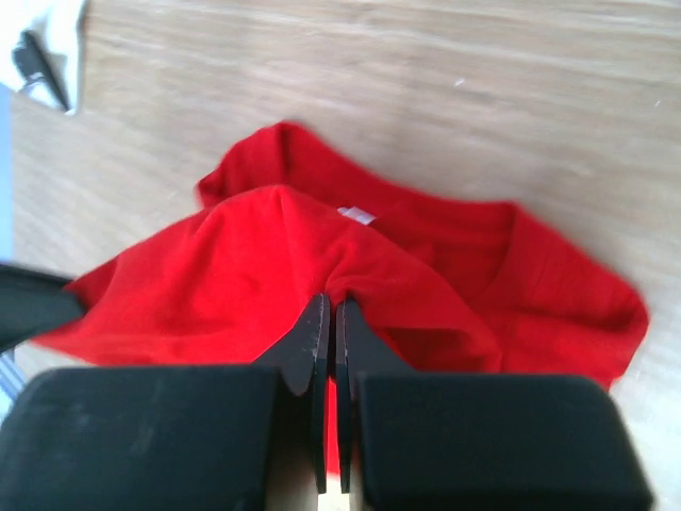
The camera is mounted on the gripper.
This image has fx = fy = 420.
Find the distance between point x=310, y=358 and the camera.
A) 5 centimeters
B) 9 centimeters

B

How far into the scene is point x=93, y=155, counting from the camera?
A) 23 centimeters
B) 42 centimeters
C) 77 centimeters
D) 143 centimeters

B

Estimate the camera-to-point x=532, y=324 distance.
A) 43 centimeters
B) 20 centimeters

B

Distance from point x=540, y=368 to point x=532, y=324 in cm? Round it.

2 centimeters

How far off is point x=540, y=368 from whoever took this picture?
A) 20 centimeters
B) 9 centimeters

A

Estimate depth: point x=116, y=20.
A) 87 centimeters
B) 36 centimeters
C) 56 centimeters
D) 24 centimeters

B

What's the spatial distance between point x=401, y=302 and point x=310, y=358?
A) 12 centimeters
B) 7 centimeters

B

